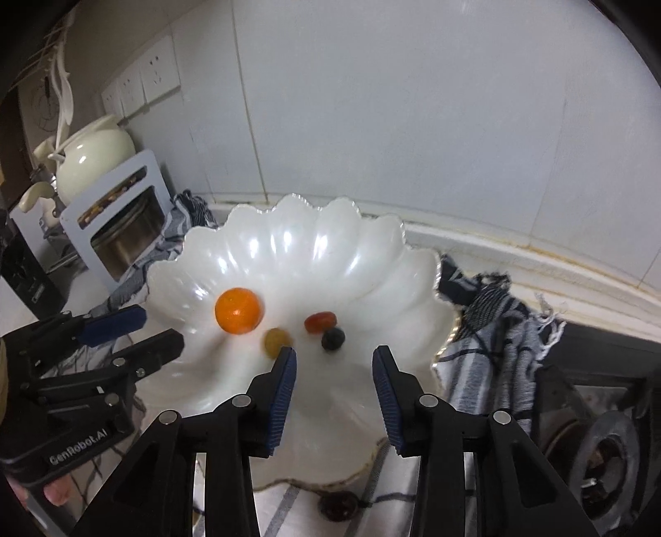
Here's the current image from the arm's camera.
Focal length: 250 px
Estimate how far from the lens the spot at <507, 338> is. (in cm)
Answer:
Approx. 17.6 cm.
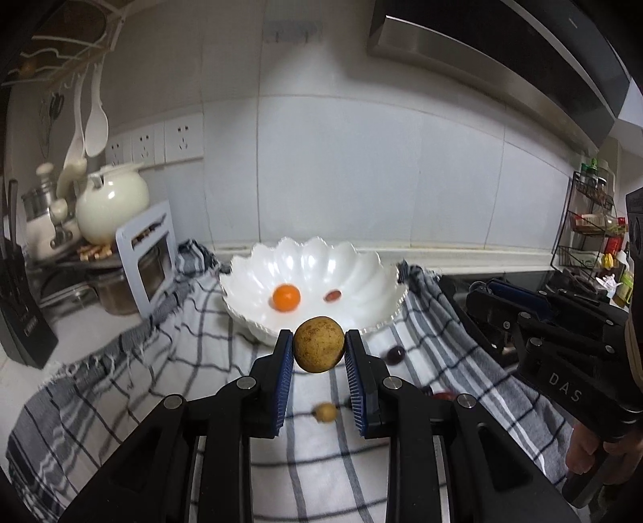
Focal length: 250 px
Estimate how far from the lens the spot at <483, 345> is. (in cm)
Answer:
Approx. 27.3 cm.
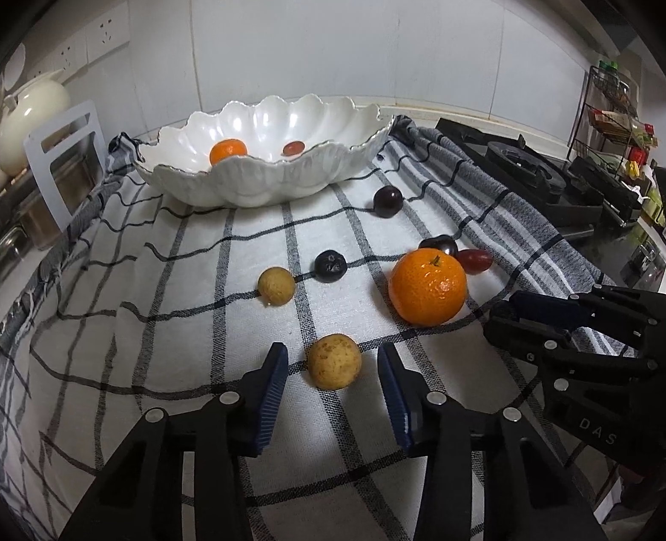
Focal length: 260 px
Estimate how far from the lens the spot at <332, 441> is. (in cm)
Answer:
Approx. 10.3 cm.
